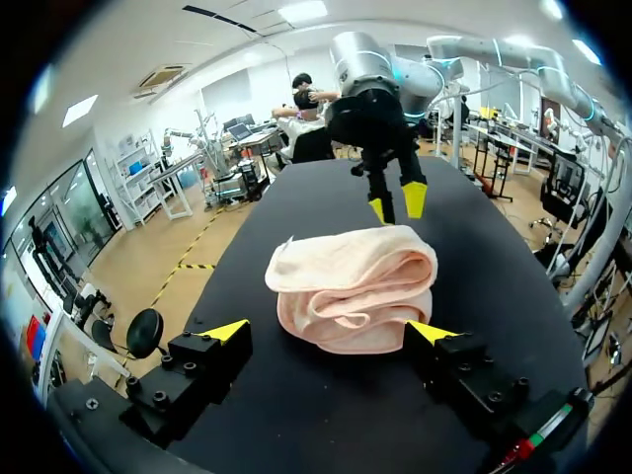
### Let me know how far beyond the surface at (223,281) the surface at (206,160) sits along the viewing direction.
1.935 metres

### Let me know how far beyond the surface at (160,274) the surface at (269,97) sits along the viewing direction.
1.841 metres

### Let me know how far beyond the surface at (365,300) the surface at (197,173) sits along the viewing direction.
2.811 metres

